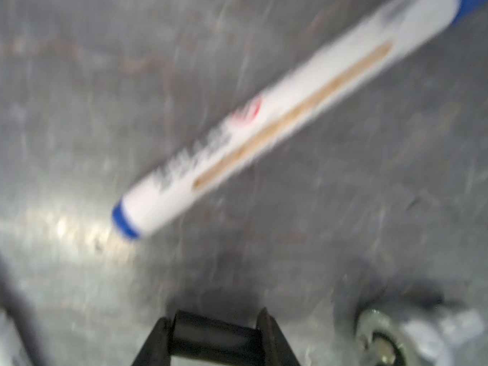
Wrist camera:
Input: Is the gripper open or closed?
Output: It looks closed or nearly closed.
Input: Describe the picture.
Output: A blurry view from above shows a white and blue marker lying diagonally on a worn grey surface, with a black gripper at the bottom and a metallic object at the lower right.
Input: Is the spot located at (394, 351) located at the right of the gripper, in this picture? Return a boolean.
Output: true
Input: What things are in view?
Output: A white marker with blue ends, a blurry metallic object with a ring-like end, part of a pale object at the left edge, and black gripper fingers.
